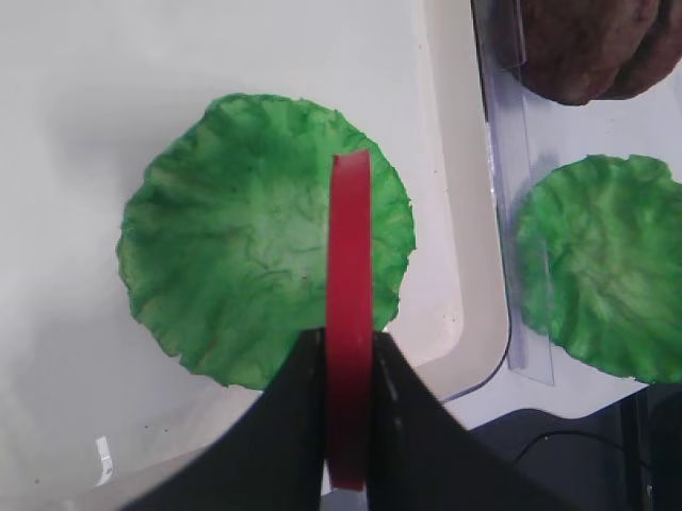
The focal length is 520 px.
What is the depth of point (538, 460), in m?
0.32
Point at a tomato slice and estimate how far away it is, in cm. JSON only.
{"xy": [351, 352], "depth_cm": 9.6}
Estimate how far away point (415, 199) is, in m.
0.26
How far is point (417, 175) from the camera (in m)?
0.26
